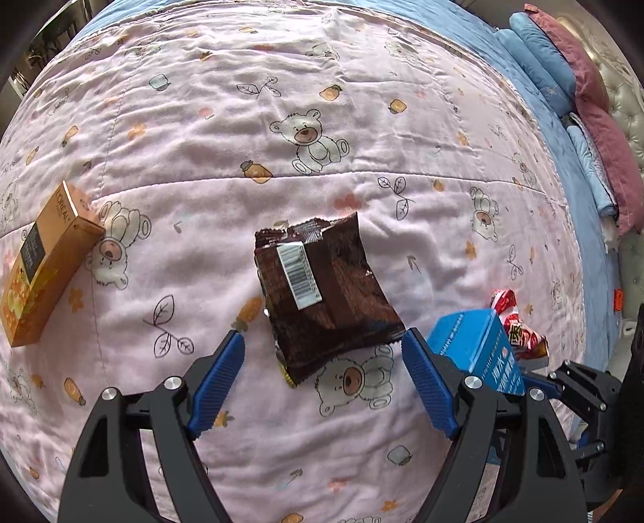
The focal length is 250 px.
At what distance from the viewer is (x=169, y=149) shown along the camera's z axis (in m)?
0.133

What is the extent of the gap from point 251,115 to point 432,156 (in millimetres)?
162

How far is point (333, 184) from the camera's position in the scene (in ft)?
0.541

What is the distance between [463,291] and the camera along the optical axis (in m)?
0.186

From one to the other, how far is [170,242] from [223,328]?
0.200 ft

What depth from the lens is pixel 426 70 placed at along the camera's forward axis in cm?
22.6

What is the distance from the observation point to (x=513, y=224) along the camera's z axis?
0.220 meters

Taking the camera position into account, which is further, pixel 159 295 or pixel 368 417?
pixel 368 417

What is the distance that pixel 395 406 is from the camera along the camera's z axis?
153 mm

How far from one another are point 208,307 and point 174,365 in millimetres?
42

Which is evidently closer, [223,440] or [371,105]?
[223,440]

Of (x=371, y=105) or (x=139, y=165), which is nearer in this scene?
(x=139, y=165)

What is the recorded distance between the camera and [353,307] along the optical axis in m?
0.131

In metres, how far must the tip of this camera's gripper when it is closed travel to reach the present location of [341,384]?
0.044

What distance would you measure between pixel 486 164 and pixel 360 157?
172 millimetres

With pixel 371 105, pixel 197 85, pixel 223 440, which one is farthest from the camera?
pixel 371 105

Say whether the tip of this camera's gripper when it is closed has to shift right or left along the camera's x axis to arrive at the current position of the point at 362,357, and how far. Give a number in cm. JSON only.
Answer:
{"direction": "right", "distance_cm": 2.6}

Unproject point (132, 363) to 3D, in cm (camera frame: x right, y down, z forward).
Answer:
(-11.7, 5.8, 11.0)

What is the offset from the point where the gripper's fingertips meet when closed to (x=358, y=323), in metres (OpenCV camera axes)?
(0.020, -0.005, 0.002)

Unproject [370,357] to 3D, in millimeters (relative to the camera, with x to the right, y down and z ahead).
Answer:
(31, 59, 155)

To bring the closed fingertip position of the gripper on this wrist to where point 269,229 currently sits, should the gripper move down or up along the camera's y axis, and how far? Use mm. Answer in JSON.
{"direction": "up", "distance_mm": 58}

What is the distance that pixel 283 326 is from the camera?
0.404 feet

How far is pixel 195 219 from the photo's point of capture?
0.135m

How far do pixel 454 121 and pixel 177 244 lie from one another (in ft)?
0.981

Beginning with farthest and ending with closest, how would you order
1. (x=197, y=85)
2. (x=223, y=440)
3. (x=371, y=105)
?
(x=371, y=105)
(x=197, y=85)
(x=223, y=440)

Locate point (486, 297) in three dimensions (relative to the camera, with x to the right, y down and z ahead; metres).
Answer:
(0.151, 0.026, 0.193)

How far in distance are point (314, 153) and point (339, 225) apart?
69 mm
